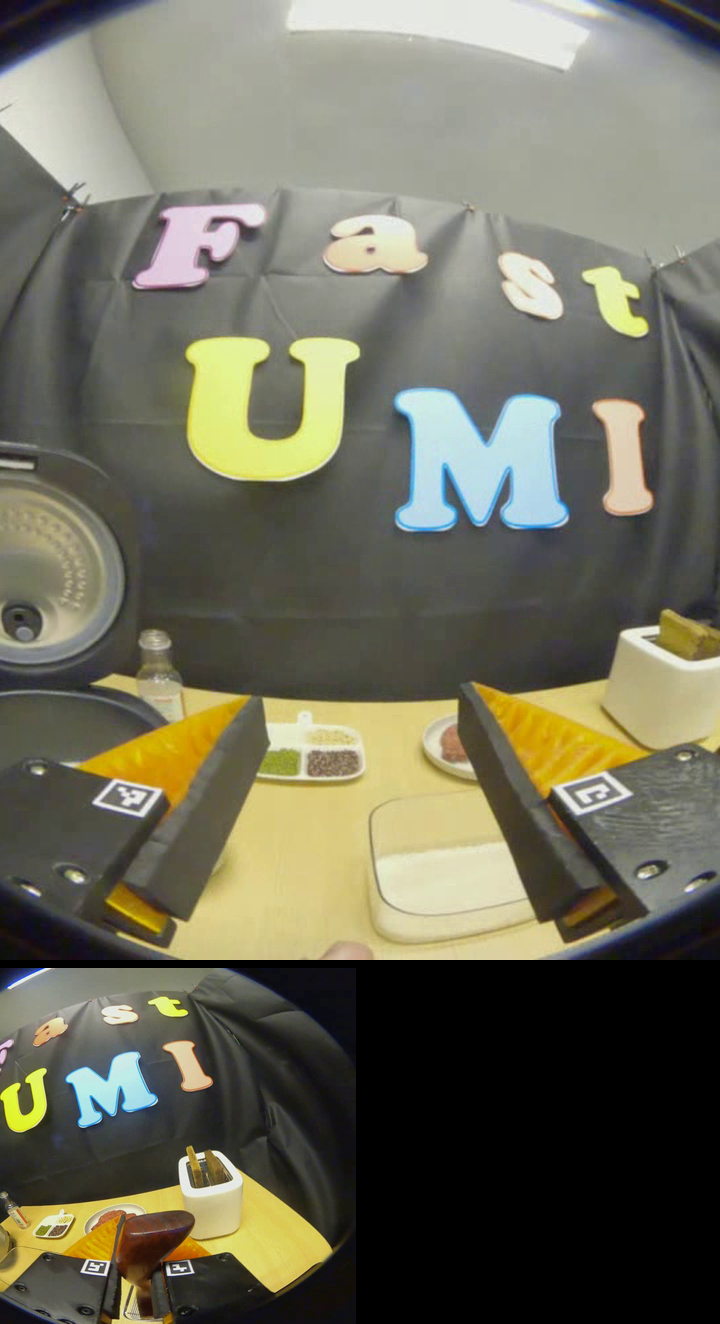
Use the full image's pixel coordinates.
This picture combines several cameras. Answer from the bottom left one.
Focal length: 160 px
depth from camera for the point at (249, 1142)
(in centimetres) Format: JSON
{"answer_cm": 75.6}
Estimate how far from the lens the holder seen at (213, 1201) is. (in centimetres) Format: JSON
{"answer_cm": 27.8}
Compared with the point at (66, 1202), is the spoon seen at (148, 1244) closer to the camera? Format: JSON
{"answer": true}
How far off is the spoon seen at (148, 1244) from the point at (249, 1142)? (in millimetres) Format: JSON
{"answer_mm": 802}
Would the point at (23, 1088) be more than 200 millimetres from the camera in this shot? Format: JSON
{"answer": true}
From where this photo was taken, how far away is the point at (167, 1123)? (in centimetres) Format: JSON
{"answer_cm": 67.8}
